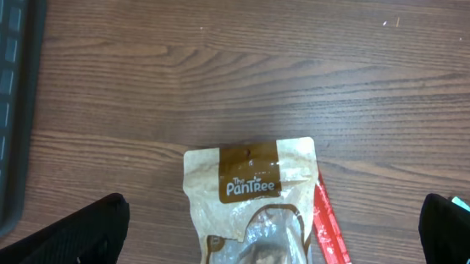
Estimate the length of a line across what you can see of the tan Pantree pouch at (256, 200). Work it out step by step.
True size ≈ 14.2 cm
Edges: (190, 200), (312, 200)
Size in pixels = 312 - 190 = 122 px
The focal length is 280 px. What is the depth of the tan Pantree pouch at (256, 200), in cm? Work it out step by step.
Depth = focal length × true size / size in pixels = 280 × 14.2 / 122 = 32.6 cm
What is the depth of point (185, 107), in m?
0.343
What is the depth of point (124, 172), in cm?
33.8
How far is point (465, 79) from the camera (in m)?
0.337
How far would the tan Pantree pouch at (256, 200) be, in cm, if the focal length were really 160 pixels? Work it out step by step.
Depth = focal length × true size / size in pixels = 160 × 14.2 / 122 = 18.6 cm
